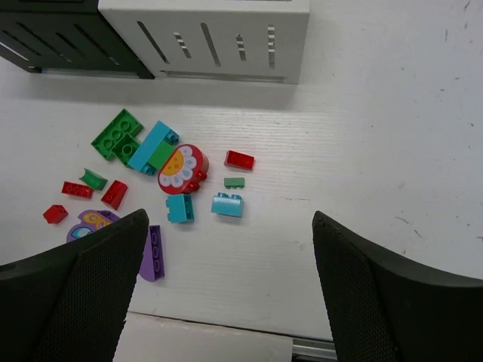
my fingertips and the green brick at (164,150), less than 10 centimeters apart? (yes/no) No.
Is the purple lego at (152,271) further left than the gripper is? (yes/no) Yes.
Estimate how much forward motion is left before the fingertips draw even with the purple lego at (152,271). 0.053 meters.
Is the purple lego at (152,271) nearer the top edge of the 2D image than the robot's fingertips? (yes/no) No.
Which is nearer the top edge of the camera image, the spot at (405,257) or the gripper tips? The gripper tips.
